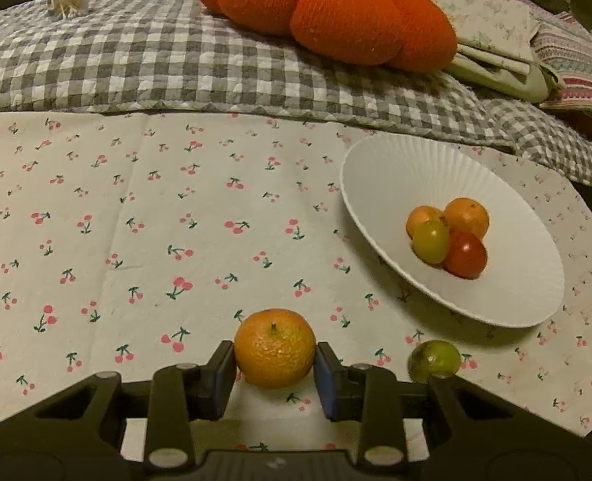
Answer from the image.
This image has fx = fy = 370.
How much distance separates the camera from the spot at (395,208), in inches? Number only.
11.6
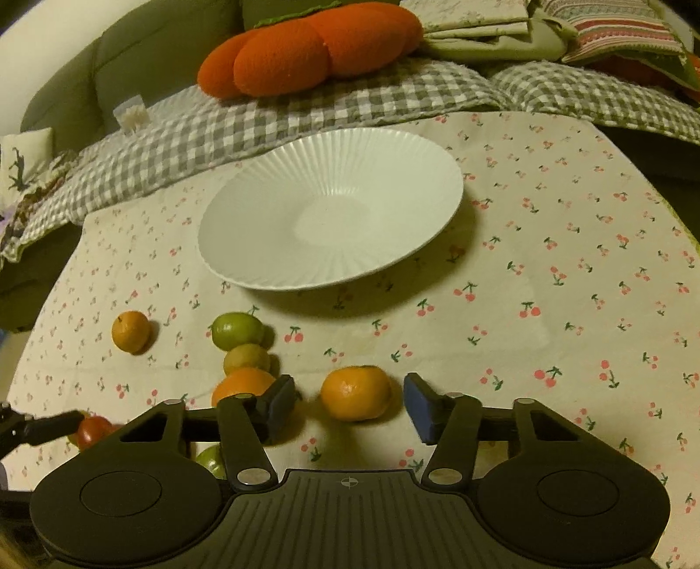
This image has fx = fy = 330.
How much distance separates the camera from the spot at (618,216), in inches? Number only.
8.3
